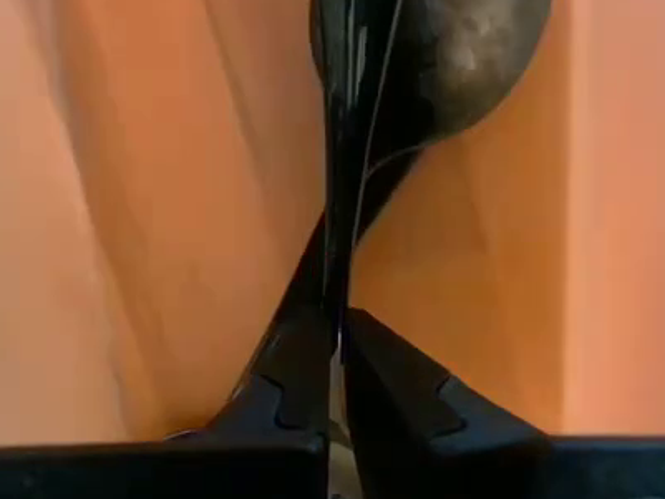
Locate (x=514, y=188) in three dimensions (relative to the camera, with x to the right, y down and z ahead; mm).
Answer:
(36, -12, 110)

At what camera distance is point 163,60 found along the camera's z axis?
0.376ft

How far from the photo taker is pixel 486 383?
123 millimetres

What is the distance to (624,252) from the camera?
10.9 cm

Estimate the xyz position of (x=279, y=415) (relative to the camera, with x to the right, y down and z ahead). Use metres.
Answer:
(-0.006, 0.019, 0.063)

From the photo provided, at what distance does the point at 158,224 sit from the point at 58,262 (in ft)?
0.104

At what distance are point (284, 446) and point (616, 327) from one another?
0.099m

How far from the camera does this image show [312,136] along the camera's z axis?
11.4 cm

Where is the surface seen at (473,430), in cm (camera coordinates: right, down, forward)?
(1.6, 2.0, 6.2)

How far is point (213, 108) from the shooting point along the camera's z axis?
0.380ft

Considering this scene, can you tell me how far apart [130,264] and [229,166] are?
37mm

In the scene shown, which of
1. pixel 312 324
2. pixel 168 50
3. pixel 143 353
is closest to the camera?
pixel 312 324

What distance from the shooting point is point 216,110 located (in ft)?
0.379

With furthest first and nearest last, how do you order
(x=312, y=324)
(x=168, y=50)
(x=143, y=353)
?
(x=143, y=353), (x=168, y=50), (x=312, y=324)

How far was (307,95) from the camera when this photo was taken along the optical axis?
0.112 meters

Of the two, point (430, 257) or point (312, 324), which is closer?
point (312, 324)

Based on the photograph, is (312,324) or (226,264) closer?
(312,324)

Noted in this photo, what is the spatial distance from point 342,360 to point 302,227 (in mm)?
38

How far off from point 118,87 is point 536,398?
0.116 m

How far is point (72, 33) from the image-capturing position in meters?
0.117

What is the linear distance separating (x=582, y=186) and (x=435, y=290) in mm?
36

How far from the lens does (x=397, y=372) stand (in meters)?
0.077
